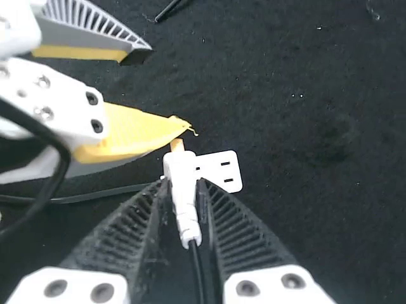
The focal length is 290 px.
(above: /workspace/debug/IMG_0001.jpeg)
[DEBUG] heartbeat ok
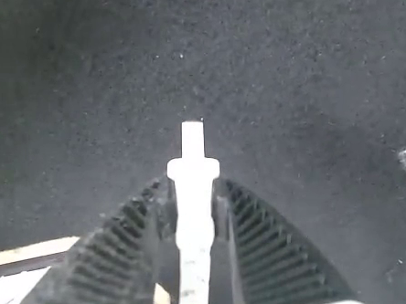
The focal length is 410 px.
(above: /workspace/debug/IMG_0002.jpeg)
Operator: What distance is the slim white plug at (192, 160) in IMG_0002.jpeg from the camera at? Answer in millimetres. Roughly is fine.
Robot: about 128 millimeters
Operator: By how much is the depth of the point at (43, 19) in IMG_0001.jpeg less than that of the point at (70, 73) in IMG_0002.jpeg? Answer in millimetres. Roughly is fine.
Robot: 94 millimeters
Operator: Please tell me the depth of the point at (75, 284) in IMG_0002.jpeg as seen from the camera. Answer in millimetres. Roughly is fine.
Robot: about 86 millimeters
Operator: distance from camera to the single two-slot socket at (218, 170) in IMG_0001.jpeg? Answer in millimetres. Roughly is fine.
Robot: about 201 millimeters
